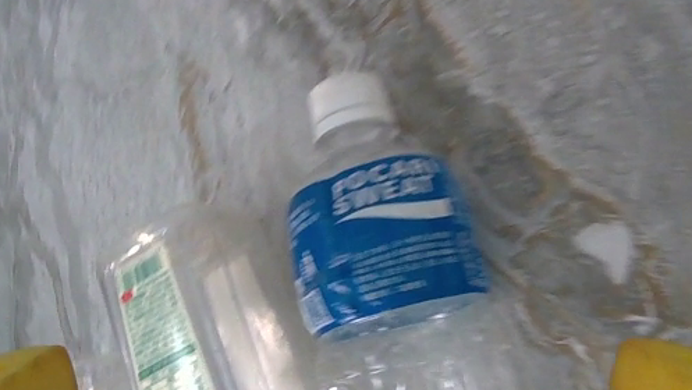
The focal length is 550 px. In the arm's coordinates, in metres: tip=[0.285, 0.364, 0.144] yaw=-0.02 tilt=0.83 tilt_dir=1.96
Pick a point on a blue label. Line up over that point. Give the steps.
Blue label: pixel (382, 233)
Where the gripper would land: (478, 346)
Gap right in the image ~ -0.015 m
Gap up in the image ~ 0.035 m
Image right, in the arm's axes = (cos(yaw), sin(yaw)) = (cos(-0.02), sin(-0.02)) = (1.000, -0.020)
Image up, in the arm's axes = (-sin(yaw), cos(yaw)) = (0.020, 1.000)
Move = gap right * image right + gap up * image up = -0.015 * (1.000, -0.020) + 0.035 * (0.020, 1.000) = (-0.014, 0.035) m
Goal = tip + move = (0.285, 0.364) + (-0.014, 0.035) = (0.271, 0.399) m
Length of the move = sqrt((-0.014)**2 + 0.035**2) = 0.038 m
Lined up before moving (within 0.02 m)? 0.038 >= 0.02, so no
